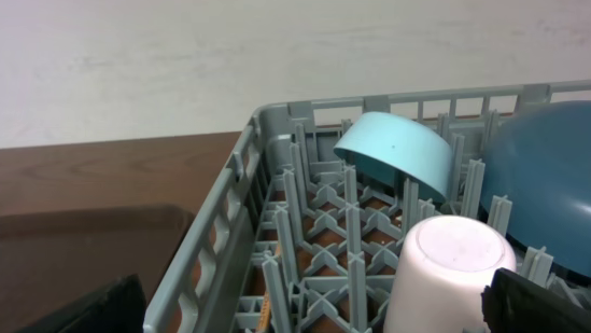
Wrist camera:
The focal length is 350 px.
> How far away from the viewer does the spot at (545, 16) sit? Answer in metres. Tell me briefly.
Along the camera's viewing axis, the spot at (545, 16) is 0.508 meters out.
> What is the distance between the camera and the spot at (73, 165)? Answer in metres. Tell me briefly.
The spot at (73, 165) has a depth from the camera of 0.604 meters.
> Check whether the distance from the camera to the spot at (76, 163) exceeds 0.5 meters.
Yes.
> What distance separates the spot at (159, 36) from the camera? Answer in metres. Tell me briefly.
In camera coordinates, the spot at (159, 36) has a depth of 0.580 meters.
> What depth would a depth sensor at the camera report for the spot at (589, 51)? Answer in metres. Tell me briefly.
The estimated depth of the spot at (589, 51) from the camera is 0.524 meters.
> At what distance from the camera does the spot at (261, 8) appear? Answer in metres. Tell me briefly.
The distance from the camera to the spot at (261, 8) is 0.544 meters.
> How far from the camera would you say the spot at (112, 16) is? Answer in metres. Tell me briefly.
The camera is separated from the spot at (112, 16) by 0.572 meters.
